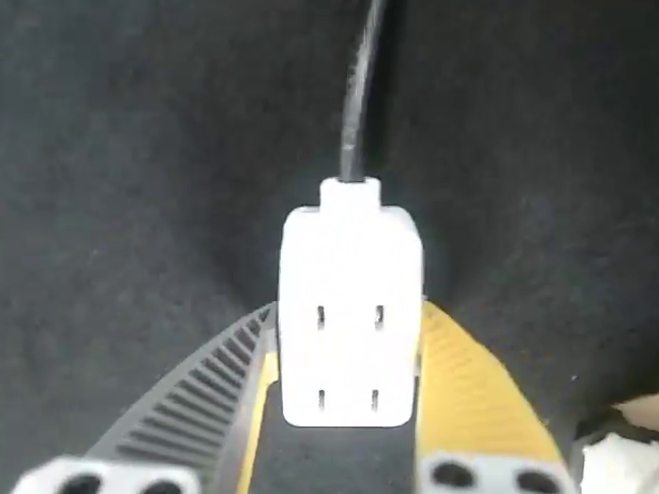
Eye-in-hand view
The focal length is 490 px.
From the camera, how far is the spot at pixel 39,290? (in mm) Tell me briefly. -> Looks like 123 millimeters.
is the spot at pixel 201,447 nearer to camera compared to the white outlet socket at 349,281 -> Yes.
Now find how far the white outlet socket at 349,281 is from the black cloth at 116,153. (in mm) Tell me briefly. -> roughly 59 millimeters
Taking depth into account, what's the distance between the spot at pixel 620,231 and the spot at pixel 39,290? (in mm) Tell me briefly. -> The distance is about 144 millimeters.
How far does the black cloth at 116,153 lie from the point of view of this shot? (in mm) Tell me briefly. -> About 108 millimeters from the camera.
